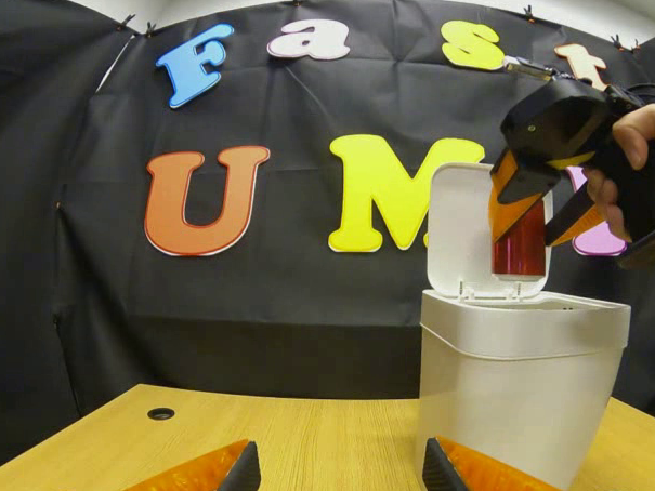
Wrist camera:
In this photo, of the spot at pixel (184,197) and the white garbage bin at (515,383), the more distant one is the spot at pixel (184,197).
The spot at pixel (139,141) is at a depth of seventy-three centimetres.
Seen from the camera, the spot at pixel (319,374) lies at a depth of sixty-five centimetres.
Given the spot at pixel (339,326) and the spot at pixel (435,297), the farther one from the lens is the spot at pixel (339,326).
The camera is separated from the spot at pixel (116,302) by sixty-six centimetres.
In camera coordinates, the spot at pixel (226,374) has a depth of sixty-five centimetres.
As the crow flies, the spot at pixel (116,302) to the white garbage bin at (515,383) is seventy-six centimetres.
